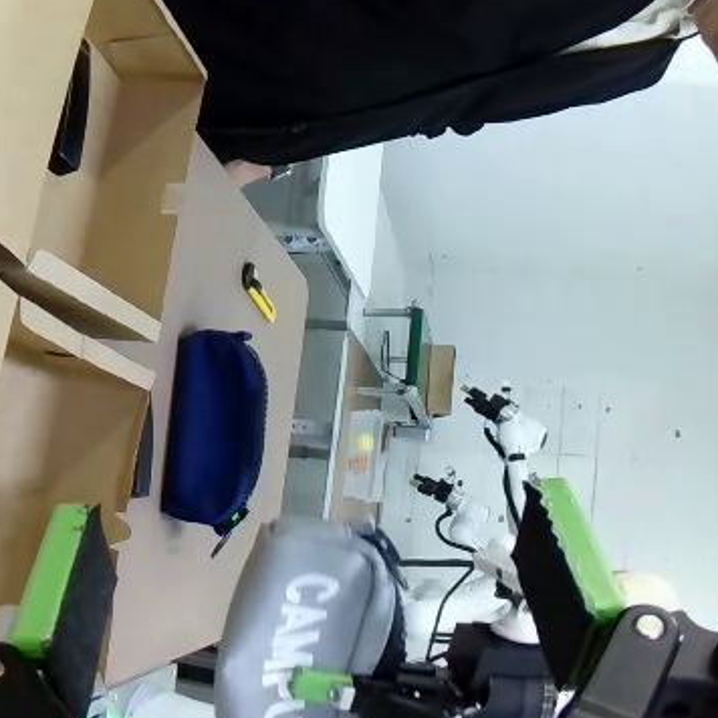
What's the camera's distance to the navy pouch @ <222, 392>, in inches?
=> I'd estimate 32.5 in.
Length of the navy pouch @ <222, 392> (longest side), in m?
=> That's around 0.213 m.
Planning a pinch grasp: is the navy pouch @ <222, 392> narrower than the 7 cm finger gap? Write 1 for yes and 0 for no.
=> 0
